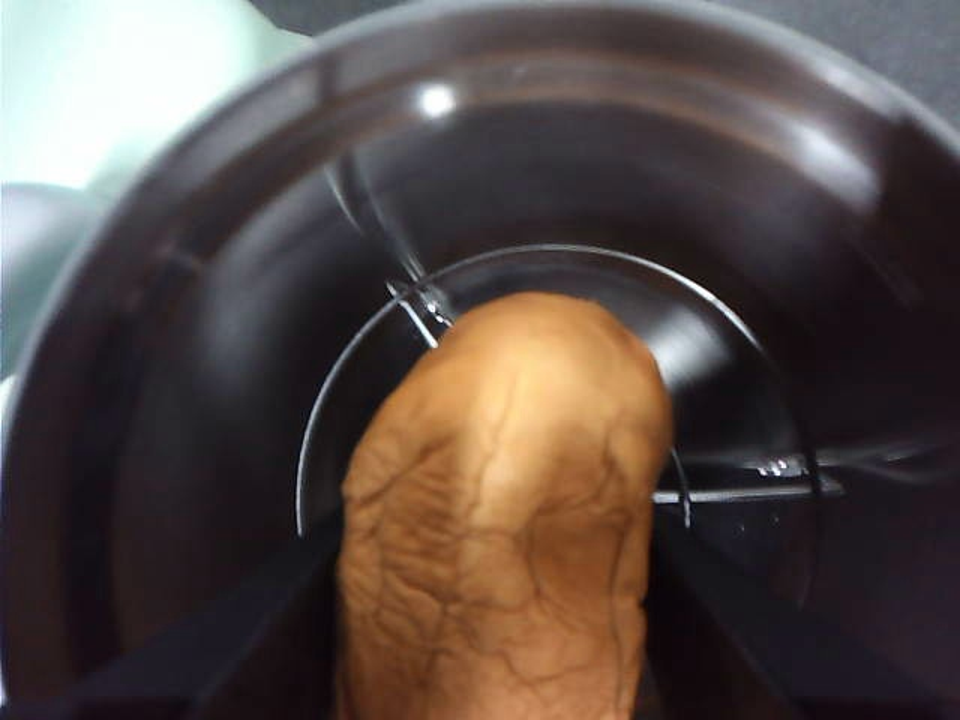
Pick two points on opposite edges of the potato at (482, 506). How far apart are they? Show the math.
Physical size ≈ 4.6 cm
Edge pixels: (343, 504), (651, 509)
Size in pixels = √((651 - 343)² + (509 - 504)²) = 308 px
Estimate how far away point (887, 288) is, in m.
0.130
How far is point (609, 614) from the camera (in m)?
0.090
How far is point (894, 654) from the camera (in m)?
0.126
